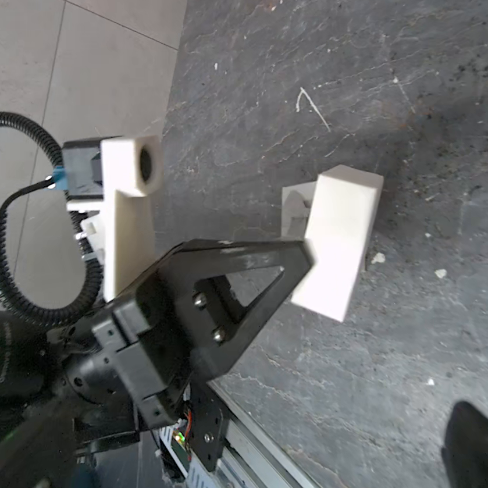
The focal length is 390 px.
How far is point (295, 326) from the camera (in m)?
0.391
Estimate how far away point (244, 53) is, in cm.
53.2
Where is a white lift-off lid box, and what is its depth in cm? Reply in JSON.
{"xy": [349, 189], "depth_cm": 20.3}
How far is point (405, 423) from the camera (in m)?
0.292
